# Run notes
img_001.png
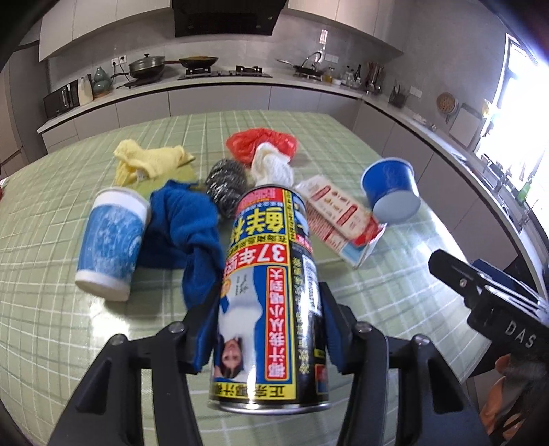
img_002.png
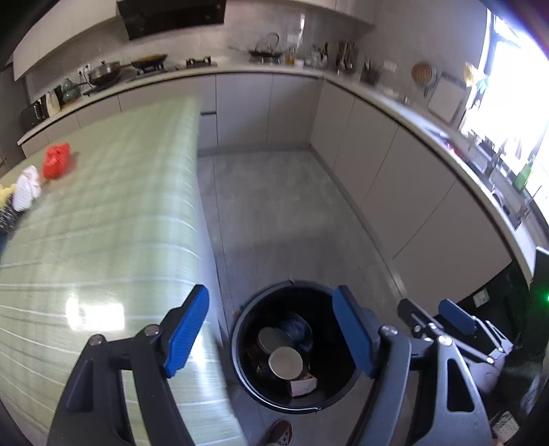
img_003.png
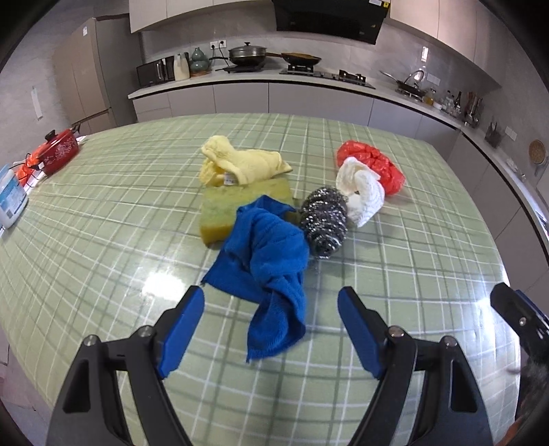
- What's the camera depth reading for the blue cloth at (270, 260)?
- 6.0 inches.
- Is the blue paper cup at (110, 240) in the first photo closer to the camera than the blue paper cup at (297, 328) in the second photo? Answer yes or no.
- Yes.
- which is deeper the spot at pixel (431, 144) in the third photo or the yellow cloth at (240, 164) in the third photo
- The spot at pixel (431, 144) in the third photo.
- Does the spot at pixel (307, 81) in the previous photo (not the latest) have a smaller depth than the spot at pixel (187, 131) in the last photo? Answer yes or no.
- No.
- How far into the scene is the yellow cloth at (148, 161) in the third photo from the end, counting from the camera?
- 8.8 inches.
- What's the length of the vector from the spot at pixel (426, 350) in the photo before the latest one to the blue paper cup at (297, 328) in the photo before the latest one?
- 16.0 inches.
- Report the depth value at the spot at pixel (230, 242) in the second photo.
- 47.6 inches.
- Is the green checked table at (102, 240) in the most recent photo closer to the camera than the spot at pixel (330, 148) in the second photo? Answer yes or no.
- Yes.
